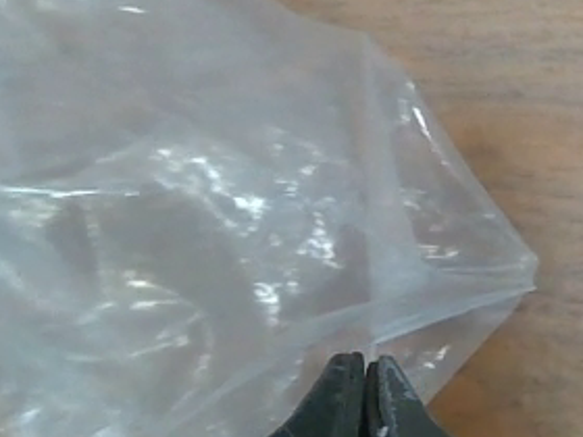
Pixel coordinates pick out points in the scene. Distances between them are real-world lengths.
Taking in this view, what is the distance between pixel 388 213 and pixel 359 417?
6.7 cm

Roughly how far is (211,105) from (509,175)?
0.06 metres

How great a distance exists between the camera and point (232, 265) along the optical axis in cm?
17.9

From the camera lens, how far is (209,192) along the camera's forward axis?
0.18 m

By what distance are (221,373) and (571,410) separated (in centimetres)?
7.8

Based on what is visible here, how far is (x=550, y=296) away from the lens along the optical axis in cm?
17.2

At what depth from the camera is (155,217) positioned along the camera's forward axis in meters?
0.18

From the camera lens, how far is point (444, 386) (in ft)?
0.58

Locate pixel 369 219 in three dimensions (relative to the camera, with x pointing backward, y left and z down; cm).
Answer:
(-17.1, -1.7, 0.0)

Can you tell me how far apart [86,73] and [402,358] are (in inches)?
3.54

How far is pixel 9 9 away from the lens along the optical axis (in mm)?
178

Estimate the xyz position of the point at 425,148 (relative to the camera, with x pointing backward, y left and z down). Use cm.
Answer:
(-17.0, -2.8, -1.4)

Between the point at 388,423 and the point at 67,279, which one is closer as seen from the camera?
the point at 388,423

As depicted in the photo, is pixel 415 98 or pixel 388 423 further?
pixel 415 98

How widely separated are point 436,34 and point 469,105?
0.02 m

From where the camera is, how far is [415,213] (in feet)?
0.56

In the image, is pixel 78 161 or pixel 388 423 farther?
pixel 78 161

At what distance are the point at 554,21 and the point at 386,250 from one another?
5.8 cm

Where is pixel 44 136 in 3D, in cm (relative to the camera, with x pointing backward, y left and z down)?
(-18.2, 5.2, -1.7)

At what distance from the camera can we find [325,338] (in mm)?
175

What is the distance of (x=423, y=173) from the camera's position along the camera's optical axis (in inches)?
6.68
